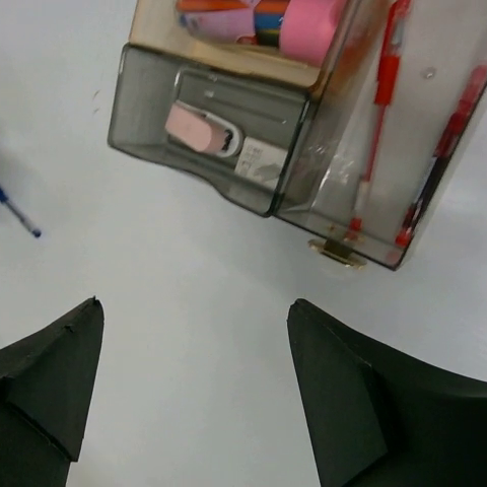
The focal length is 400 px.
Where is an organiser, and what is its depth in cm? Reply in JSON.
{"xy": [328, 149], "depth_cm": 27.7}
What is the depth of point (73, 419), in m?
0.11
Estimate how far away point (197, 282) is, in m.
0.37
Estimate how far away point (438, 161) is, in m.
0.25
